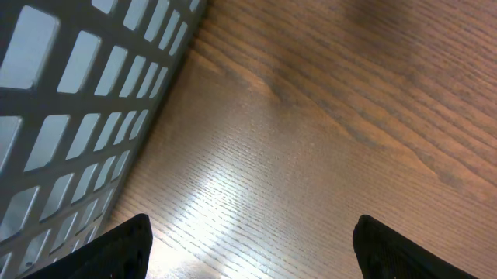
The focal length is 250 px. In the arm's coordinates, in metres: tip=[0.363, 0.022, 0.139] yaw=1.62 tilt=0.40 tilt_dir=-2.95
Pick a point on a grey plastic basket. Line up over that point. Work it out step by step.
Grey plastic basket: at (64, 125)
Going straight down, the gripper lands at: (258, 166)
Offset right in the image ~ -0.083 m
Offset up in the image ~ 0.038 m
Image right, in the arm's axes = (cos(yaw), sin(yaw)) = (cos(1.62), sin(1.62)) = (-0.049, 0.999)
Image up, in the arm's axes = (-sin(yaw), cos(yaw)) = (-0.999, -0.049)
Move = offset right * image right + offset up * image up = -0.083 * (-0.049, 0.999) + 0.038 * (-0.999, -0.049) = (-0.034, -0.085) m
Target = tip + move = (0.363, 0.022) + (-0.034, -0.085) = (0.329, -0.063) m
Distance to move = sqrt((-0.034)**2 + (-0.085)**2) = 0.092 m
Lined up before the move (within 0.02 m)? 0.092 >= 0.02, so no
